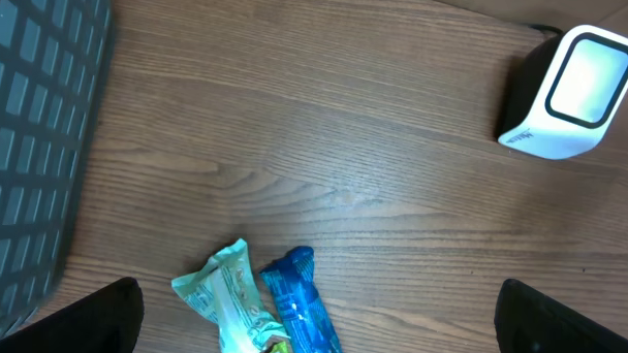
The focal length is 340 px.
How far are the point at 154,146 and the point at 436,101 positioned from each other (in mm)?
326

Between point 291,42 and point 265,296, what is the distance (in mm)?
286

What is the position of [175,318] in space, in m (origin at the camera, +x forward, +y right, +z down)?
(0.346, -0.145, 0.148)

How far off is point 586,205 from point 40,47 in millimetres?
579

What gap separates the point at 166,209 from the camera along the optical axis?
35.5cm

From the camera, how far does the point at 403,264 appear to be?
0.38m

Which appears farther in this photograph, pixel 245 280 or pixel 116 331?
pixel 245 280

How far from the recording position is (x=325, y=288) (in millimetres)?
367

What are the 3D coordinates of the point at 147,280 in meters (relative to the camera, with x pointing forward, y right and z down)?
(0.346, -0.173, 0.108)

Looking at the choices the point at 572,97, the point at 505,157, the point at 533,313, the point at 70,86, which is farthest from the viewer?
the point at 505,157

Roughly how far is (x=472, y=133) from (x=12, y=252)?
45.6cm

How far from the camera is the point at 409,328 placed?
0.37m

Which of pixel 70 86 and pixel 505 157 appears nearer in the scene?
pixel 70 86

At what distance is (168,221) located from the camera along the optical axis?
354 mm

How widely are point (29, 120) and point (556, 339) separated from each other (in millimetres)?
318

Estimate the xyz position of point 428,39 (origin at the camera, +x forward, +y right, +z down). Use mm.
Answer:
(409, 139, -167)

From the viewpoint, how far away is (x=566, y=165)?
0.41 meters

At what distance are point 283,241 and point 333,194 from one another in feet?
0.25

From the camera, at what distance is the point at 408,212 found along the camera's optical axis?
385mm

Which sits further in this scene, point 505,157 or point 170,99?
point 505,157

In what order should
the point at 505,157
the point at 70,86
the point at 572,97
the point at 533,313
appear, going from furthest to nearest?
1. the point at 505,157
2. the point at 572,97
3. the point at 70,86
4. the point at 533,313

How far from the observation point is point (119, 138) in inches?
14.01

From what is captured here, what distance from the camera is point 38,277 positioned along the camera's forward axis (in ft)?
0.95
